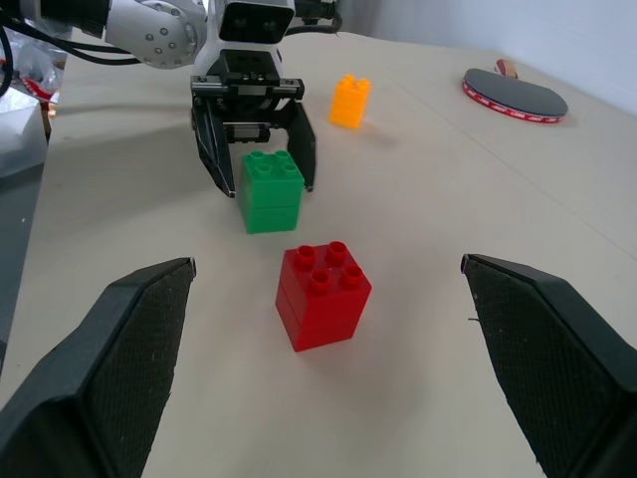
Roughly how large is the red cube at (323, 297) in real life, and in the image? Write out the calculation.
Real size: about 4.9 cm
Edges: (310, 246), (335, 341)
Size in the image = sqrt((335 - 310)^2 + (341 - 246)^2) = 98 px
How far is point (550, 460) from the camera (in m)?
0.07
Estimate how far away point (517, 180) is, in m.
0.37
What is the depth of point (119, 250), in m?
0.22
